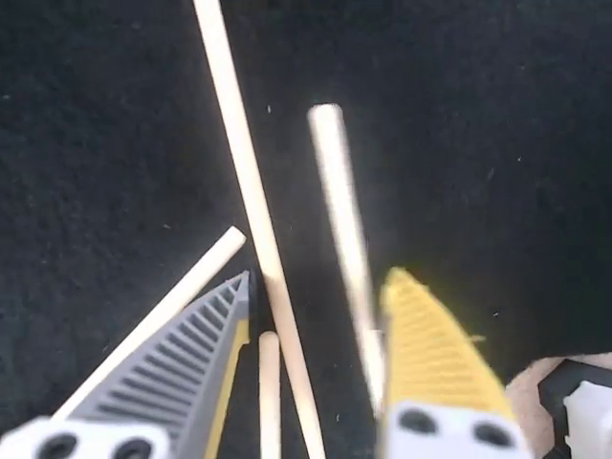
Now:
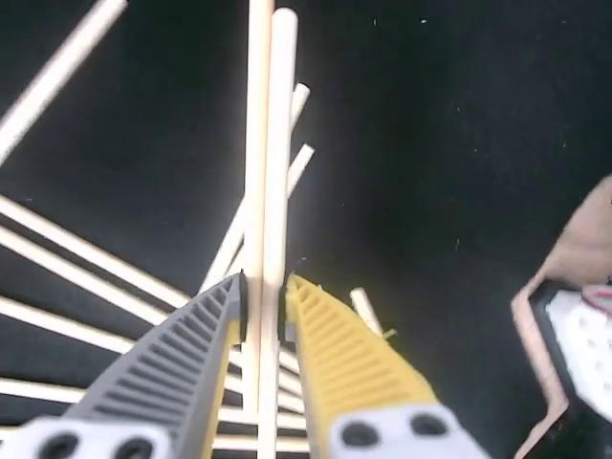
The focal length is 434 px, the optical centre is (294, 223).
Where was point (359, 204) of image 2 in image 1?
hidden
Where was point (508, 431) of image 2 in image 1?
out of view
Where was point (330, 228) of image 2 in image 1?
hidden
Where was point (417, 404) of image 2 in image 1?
on the gripper
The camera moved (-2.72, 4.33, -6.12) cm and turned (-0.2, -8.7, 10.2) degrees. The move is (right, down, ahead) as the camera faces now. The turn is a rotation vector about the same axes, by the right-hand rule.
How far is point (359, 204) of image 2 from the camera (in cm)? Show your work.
Match in image 1: hidden, so can't triangulate
Depth ≈ 18.9 cm
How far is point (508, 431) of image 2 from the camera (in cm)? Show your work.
Match in image 1: out of view, so can't triangulate
Depth ≈ 20.4 cm
